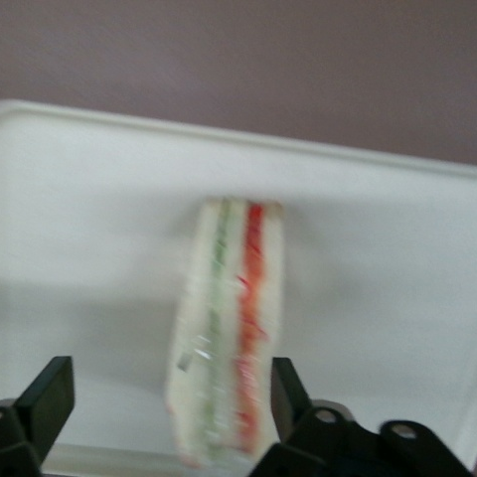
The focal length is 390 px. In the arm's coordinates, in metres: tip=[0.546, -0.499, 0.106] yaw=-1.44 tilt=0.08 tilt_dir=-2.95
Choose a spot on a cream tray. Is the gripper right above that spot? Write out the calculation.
Cream tray: at (63, 238)
Spot straight below the gripper: (181, 308)
Gap right in the image ~ -0.079 m
Gap up in the image ~ 0.034 m
Image right, in the arm's axes = (cos(yaw), sin(yaw)) = (cos(-1.44), sin(-1.44)) = (0.130, -0.991)
Image up, in the arm's axes = (-sin(yaw), cos(yaw)) = (0.991, 0.130)
Move = gap right * image right + gap up * image up = -0.079 * (0.130, -0.991) + 0.034 * (0.991, 0.130) = (0.023, 0.083) m
Target = tip + move = (0.546, -0.499) + (0.023, 0.083) = (0.569, -0.416) m
Distance to move = sqrt(0.023**2 + 0.083**2) = 0.086 m
Lined up (within 0.02 m)? 0.086 >= 0.02, so no
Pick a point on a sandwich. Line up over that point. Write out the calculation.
Sandwich: at (230, 328)
Spot straight below the gripper: (181, 308)
Gap right in the image ~ 0.027 m
Gap up in the image ~ -0.005 m
Image right, in the arm's axes = (cos(yaw), sin(yaw)) = (cos(-1.44), sin(-1.44)) = (0.130, -0.991)
Image up, in the arm's axes = (-sin(yaw), cos(yaw)) = (0.991, 0.130)
Move = gap right * image right + gap up * image up = 0.027 * (0.130, -0.991) + (-0.005) * (0.991, 0.130) = (-0.001, -0.027) m
Target = tip + move = (0.546, -0.499) + (-0.001, -0.027) = (0.545, -0.526) m
Distance to move = sqrt((-0.001)**2 + (-0.027)**2) = 0.027 m
Lined up already (within 0.02 m)? 0.027 >= 0.02, so no
